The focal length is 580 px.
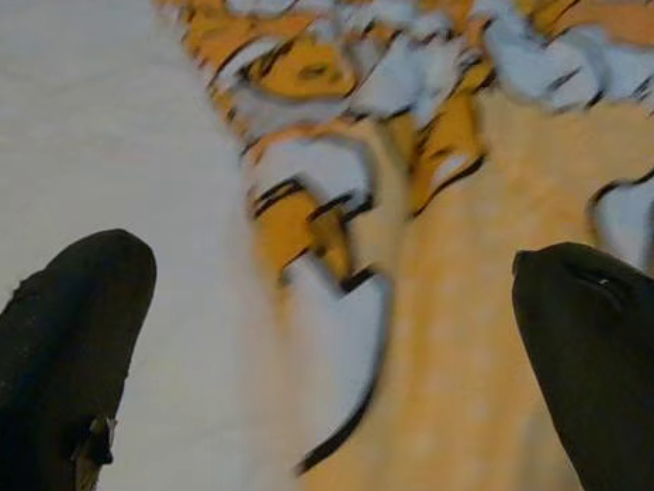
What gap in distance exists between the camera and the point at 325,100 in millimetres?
477

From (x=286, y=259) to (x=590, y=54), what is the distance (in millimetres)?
367

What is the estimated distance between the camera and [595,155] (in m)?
0.404

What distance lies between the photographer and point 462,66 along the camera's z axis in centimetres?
49.6

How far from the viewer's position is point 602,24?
0.568 m

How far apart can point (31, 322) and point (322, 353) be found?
22.5 cm

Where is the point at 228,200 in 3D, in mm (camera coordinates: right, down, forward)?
(-77, -35, 442)

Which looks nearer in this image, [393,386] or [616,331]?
[616,331]

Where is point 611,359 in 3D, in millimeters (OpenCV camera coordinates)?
(36, 15, 76)

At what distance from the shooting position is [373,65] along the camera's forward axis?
1.644 feet

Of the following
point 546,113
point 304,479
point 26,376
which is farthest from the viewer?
point 546,113

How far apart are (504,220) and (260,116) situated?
238mm

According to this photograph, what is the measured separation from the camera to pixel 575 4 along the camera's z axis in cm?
60.9

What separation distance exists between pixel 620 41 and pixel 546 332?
0.543 m

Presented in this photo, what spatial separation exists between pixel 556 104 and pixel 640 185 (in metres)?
0.113

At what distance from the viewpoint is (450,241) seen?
0.344 meters

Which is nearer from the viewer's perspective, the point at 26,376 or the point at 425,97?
the point at 26,376

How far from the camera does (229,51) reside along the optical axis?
588 mm

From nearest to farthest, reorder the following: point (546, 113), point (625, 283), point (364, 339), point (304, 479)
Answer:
point (625, 283), point (304, 479), point (364, 339), point (546, 113)

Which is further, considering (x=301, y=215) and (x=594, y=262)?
(x=301, y=215)

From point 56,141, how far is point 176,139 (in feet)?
0.410

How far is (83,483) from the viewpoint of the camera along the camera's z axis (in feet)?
0.235

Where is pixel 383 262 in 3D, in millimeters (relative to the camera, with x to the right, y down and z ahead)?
(31, 9, 325)
